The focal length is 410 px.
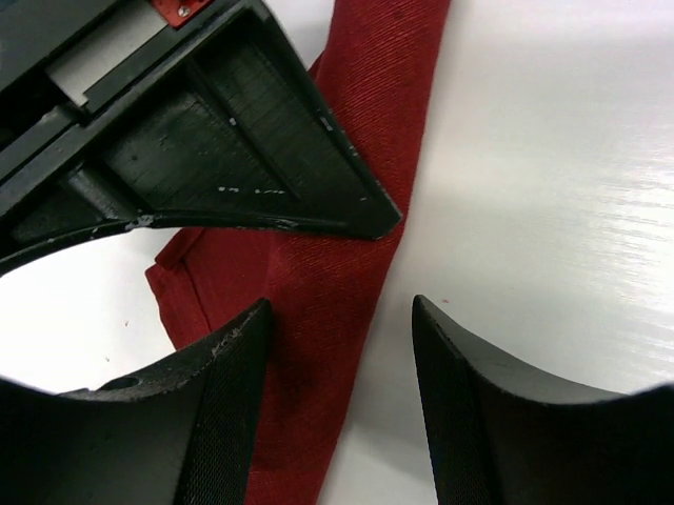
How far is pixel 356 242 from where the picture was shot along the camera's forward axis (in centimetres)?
14.1

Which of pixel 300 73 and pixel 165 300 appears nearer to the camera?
pixel 300 73

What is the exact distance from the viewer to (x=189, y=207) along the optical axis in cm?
11.2

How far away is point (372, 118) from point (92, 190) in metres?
0.086

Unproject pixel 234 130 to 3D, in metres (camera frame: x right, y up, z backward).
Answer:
(-0.029, 0.033, -0.110)

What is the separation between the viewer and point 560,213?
0.133 metres

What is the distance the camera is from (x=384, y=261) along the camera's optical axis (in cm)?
14.7

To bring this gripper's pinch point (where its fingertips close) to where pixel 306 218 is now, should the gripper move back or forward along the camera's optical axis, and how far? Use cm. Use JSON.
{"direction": "back", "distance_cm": 2.3}

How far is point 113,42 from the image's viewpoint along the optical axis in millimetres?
90

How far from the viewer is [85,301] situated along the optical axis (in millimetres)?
274

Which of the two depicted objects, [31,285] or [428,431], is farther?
[31,285]

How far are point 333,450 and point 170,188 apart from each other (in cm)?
11.7

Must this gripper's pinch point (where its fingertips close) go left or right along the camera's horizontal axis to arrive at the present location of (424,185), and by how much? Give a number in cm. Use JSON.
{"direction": "right", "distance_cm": 3.3}

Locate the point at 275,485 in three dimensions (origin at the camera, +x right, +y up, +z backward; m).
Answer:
(-0.026, -0.090, -0.159)

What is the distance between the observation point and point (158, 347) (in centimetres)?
23.1

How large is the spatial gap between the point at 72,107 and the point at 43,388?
0.296 m

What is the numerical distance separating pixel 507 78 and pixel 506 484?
0.131 meters

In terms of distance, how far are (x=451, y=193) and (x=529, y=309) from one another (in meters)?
0.049

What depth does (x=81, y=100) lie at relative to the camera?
0.300ft

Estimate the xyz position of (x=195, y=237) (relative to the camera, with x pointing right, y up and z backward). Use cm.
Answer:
(-7.9, 0.9, -22.0)

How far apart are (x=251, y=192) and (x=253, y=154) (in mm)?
11

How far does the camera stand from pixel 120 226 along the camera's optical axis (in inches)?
4.08

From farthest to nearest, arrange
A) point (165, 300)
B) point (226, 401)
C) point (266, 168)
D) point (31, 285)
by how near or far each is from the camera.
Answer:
1. point (31, 285)
2. point (165, 300)
3. point (266, 168)
4. point (226, 401)

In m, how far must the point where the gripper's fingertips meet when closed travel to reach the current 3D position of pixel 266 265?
0.056

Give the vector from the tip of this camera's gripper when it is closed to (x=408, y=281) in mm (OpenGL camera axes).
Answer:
(27, 8, -9)

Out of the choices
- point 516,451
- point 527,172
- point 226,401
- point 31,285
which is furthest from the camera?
point 31,285

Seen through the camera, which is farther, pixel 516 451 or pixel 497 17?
pixel 497 17
